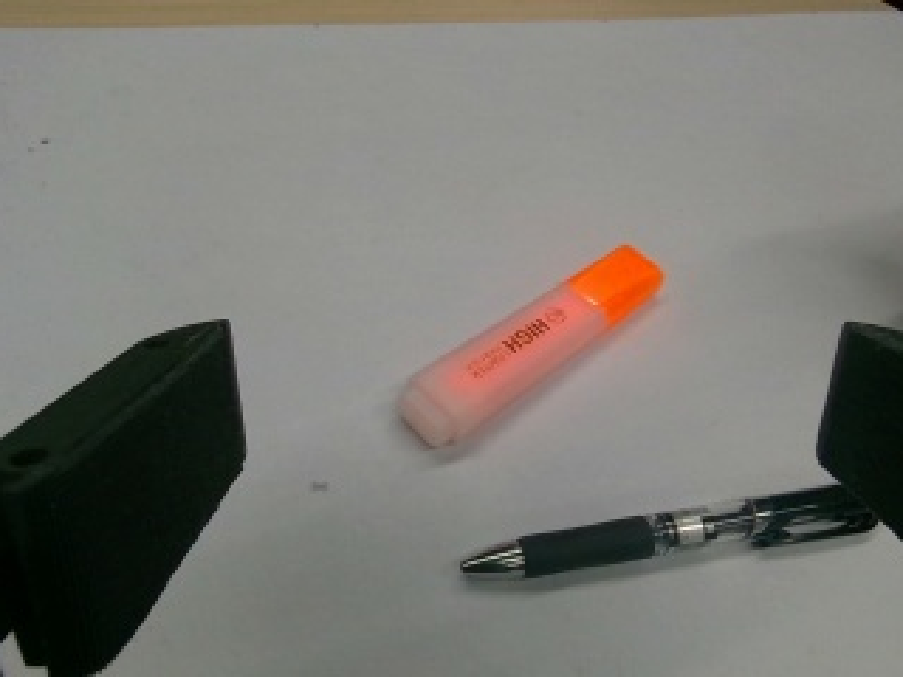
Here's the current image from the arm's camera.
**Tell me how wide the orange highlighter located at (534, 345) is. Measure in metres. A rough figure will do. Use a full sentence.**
The physical width of the orange highlighter located at (534, 345) comes out to 0.02m.

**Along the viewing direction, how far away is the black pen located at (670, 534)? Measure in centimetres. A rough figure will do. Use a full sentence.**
From the lens, the black pen located at (670, 534) is about 18cm away.

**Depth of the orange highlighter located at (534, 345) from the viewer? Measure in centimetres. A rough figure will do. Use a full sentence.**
Along the camera's viewing axis, the orange highlighter located at (534, 345) is 20cm out.

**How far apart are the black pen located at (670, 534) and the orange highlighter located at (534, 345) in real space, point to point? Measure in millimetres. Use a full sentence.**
The Euclidean distance from the black pen located at (670, 534) to the orange highlighter located at (534, 345) measures 71mm.

